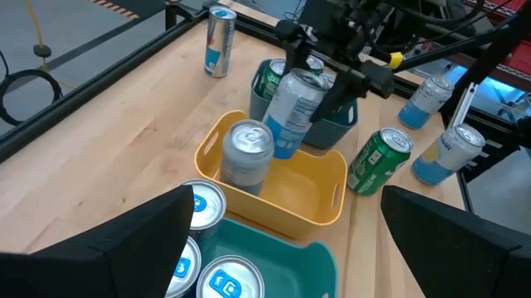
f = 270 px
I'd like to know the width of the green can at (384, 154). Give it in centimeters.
6.2cm
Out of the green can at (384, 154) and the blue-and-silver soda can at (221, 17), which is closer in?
The green can
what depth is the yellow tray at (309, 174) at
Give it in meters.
0.464m
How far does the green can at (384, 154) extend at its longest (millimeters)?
127mm
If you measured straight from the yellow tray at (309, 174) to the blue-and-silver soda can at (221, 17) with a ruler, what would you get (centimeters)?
33.9cm
